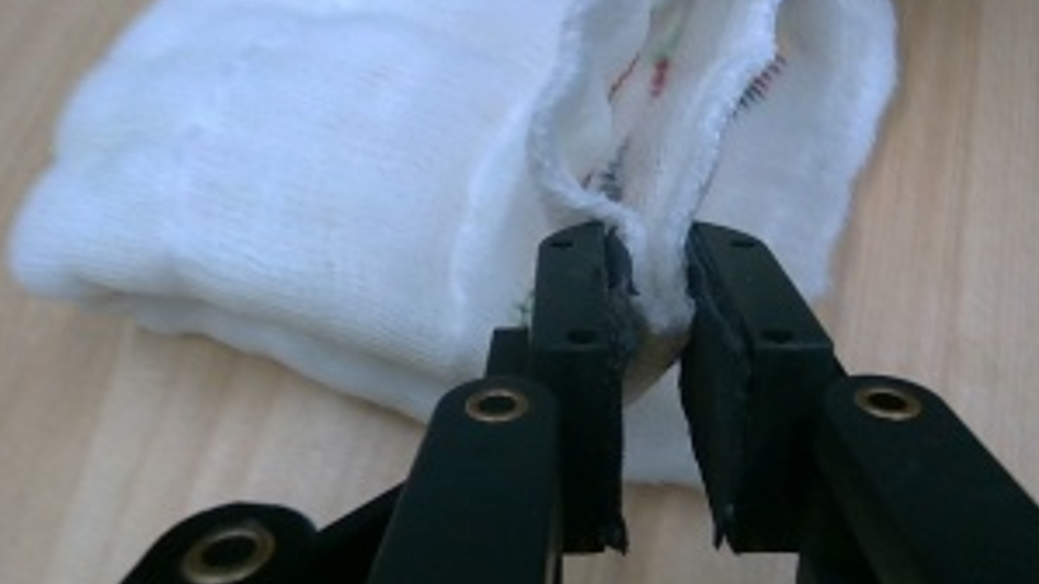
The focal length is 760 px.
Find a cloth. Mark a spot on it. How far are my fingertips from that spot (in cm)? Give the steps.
Where the fingertips would meet: pixel (627, 277), depth ≈ 10.8 cm
Cloth: pixel (443, 74), depth ≈ 13.2 cm
Forward = object depth - fingertip depth = 13.2 - 10.8 = 2.4 cm
Right of the fingertips ≈ -3.1 cm
Down from the fingertips ≈ -3.7 cm
Total distance = √(forward² + right² + down²) = √(2.4² + (-3.1)² + (-3.7)²) = 5.4 cm
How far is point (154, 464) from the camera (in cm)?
14.3
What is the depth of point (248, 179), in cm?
12.8
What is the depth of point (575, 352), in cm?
7.9
